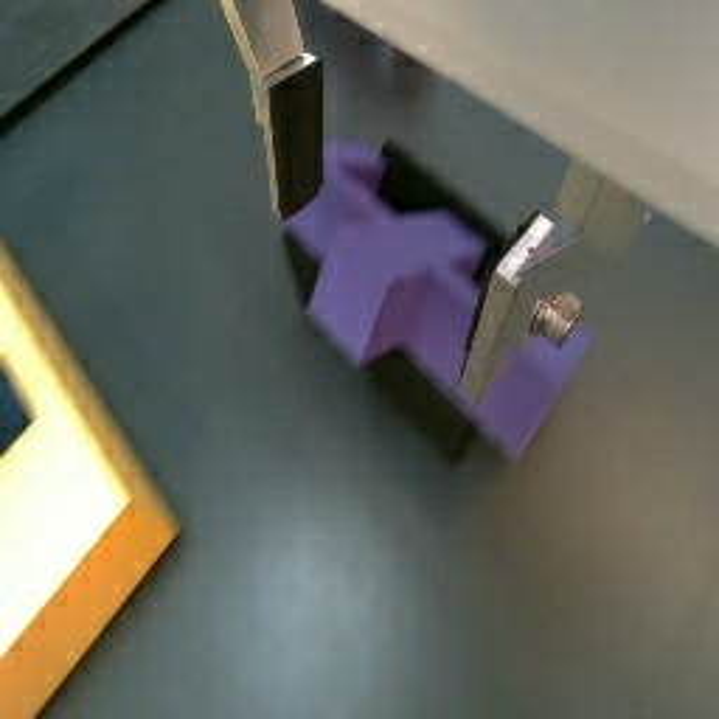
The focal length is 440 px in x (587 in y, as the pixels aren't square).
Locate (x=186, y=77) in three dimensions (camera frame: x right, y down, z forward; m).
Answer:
(-0.135, -0.176, 0.359)

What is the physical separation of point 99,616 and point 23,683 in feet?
0.10

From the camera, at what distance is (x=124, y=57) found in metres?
0.38

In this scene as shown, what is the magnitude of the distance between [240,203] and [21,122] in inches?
8.34

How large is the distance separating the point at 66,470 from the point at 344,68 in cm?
28.5

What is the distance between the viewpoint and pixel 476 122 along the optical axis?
0.31 m

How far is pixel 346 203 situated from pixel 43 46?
0.32 m

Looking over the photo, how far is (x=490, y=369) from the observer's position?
0.12 m

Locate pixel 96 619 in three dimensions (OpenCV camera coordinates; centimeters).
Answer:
(-12.2, 9.2, 20.8)

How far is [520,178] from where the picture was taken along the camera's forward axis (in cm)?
29.2

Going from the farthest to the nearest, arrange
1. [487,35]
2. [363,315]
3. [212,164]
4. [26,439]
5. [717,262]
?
1. [212,164]
2. [717,262]
3. [26,439]
4. [363,315]
5. [487,35]

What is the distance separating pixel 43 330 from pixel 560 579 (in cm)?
29.8

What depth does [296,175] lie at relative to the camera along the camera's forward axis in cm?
15.4

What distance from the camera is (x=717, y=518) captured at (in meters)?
0.21

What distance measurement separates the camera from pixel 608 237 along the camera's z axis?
0.09 metres

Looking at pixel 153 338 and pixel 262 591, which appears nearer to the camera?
pixel 262 591

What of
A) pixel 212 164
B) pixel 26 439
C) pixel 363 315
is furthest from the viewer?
pixel 212 164

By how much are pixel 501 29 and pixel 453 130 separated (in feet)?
0.89

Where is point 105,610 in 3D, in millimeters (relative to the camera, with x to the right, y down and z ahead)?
(-119, 90, 211)

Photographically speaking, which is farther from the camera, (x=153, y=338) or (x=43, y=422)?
(x=153, y=338)

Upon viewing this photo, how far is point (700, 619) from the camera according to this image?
19.8 centimetres

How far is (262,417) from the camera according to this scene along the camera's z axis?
252 millimetres

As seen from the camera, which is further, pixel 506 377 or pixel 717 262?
pixel 717 262
